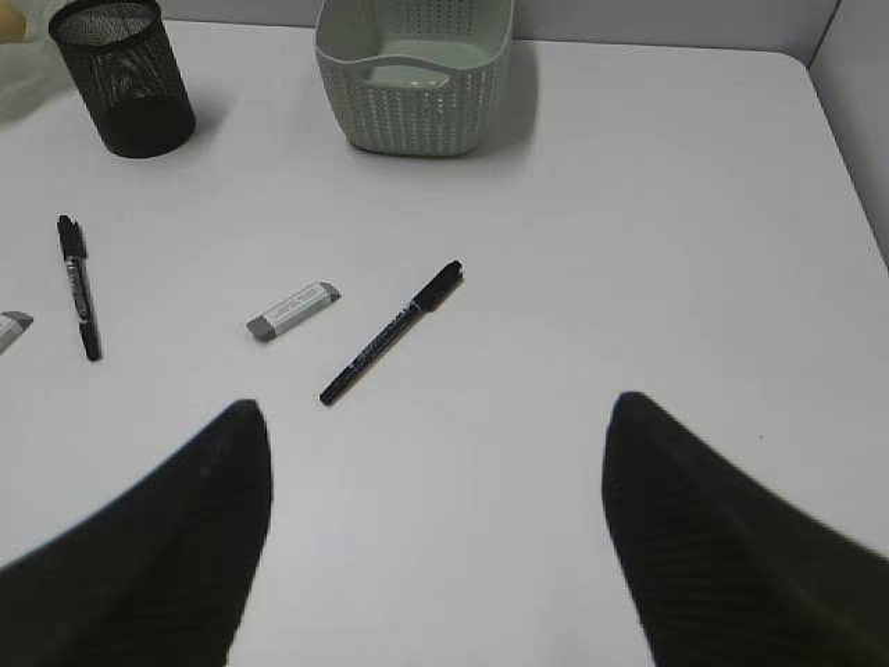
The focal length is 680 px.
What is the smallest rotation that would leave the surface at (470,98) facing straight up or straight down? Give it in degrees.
Around 82°

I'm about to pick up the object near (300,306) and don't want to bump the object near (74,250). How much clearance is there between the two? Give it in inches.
Around 3.7 inches

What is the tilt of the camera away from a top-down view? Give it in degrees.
Around 36°

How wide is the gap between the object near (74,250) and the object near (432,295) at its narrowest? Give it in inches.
Around 5.4 inches

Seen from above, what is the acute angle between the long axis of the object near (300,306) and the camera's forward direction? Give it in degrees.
Around 50°

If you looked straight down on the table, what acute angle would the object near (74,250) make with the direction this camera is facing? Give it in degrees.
Around 24°

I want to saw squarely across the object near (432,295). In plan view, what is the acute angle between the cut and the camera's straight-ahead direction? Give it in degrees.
Around 43°

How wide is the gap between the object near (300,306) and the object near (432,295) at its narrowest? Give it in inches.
Around 1.5 inches

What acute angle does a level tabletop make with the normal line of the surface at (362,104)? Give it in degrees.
Around 7°

